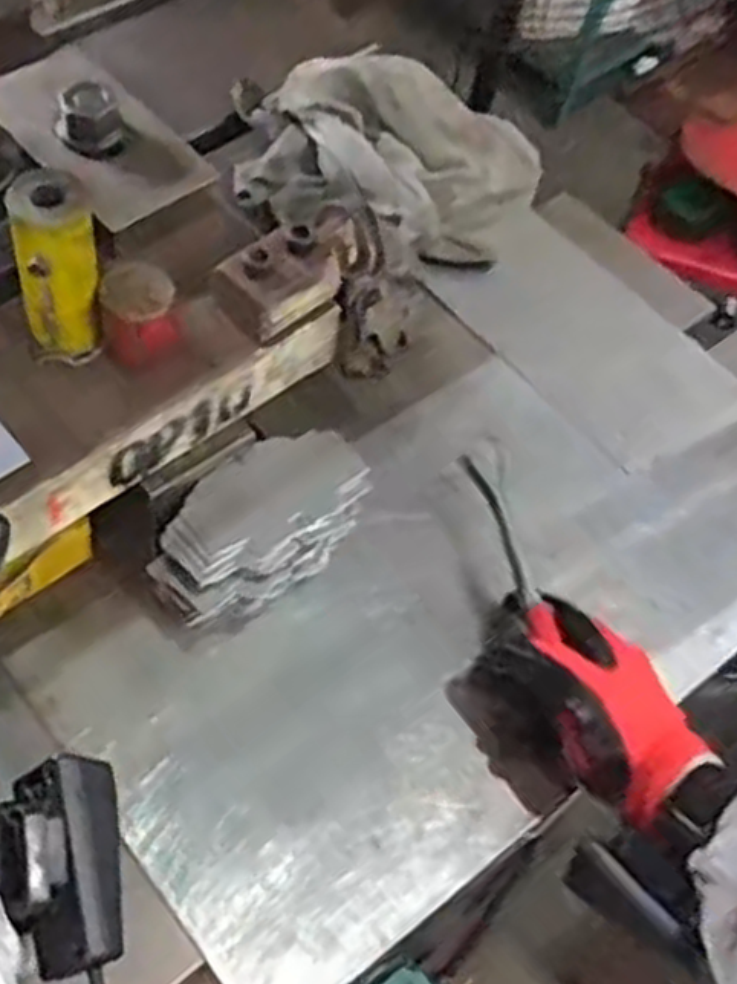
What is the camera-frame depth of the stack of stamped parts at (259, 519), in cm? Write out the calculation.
Edge pixels: (155, 594), (362, 457)
Physical size parallel to the image plane ≈ 14.8 cm
Size in the image = √((362 − 155)² + (594 − 457)²) = 248 px
Focal length ≈ 1070 px
Distance from the camera = focal length × physical size / size in the image = 1070 × 14.8 / 248 = 63.9 cm
